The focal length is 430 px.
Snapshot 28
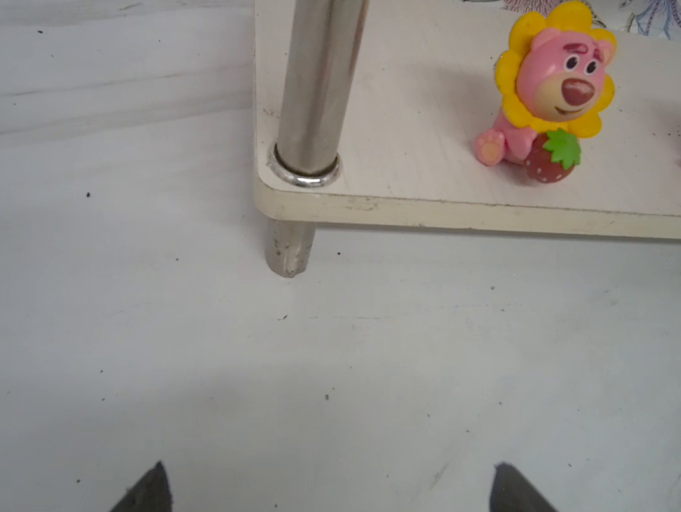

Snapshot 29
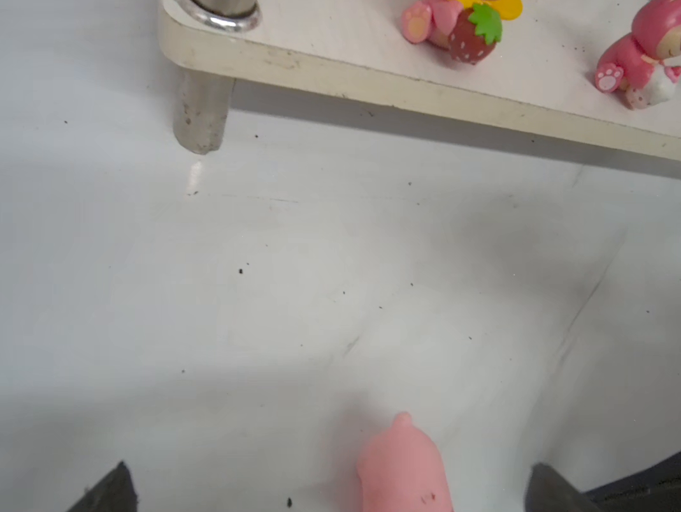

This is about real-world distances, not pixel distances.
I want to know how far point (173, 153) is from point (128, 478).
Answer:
Around 0.142 m
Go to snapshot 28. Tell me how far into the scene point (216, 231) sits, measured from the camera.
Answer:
Around 0.231 m
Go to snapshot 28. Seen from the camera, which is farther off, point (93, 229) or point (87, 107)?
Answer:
Point (87, 107)
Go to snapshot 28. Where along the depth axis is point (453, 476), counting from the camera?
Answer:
Around 0.185 m
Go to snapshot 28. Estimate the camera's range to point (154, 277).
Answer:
Around 0.207 m
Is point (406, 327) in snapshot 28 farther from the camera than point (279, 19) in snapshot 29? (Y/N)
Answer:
Y
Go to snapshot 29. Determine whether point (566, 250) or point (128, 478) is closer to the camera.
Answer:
Point (128, 478)
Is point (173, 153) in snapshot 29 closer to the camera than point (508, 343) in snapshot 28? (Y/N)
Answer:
Y
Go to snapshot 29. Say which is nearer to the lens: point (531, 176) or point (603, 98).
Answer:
Point (603, 98)
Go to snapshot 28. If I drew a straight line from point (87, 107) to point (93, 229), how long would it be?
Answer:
Around 0.095 m
